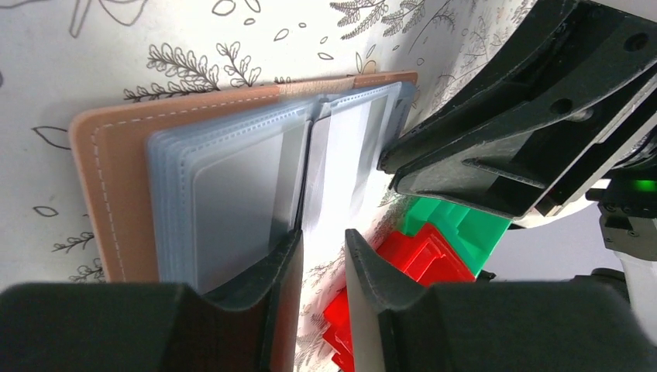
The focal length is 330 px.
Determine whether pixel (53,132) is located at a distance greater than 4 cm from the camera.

Yep.

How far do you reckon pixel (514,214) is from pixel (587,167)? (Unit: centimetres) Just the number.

4.2

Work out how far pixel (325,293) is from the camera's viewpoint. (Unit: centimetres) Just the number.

24.7

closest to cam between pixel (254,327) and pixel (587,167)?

pixel (254,327)

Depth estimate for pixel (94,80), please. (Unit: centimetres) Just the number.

6.8

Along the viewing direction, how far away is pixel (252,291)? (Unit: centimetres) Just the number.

7.8

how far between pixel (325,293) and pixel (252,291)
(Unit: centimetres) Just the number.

17.8

